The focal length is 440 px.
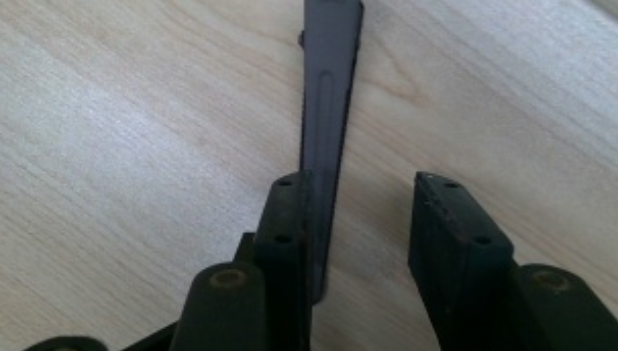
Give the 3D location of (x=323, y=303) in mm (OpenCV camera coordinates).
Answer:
(4, 34, 117)

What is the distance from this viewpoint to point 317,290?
0.115m

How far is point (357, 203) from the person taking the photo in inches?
4.48

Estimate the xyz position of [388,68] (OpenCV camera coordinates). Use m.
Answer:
(0.020, -0.026, 0.110)

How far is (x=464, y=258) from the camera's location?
70 mm

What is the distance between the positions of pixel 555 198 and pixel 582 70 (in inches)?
1.24

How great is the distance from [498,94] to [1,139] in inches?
5.16

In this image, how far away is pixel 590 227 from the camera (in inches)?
4.23

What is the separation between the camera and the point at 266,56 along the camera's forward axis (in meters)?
0.113

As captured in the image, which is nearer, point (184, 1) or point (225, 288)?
point (225, 288)

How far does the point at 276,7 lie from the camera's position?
11.1 centimetres

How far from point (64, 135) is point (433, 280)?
0.102 meters

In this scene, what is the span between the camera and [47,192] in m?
0.123

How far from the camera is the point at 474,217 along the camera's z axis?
76 millimetres

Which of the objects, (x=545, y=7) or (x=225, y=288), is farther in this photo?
(x=545, y=7)

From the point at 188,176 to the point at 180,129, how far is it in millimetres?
12

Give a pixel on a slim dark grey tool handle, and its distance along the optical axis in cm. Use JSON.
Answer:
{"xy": [331, 80], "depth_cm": 10.4}
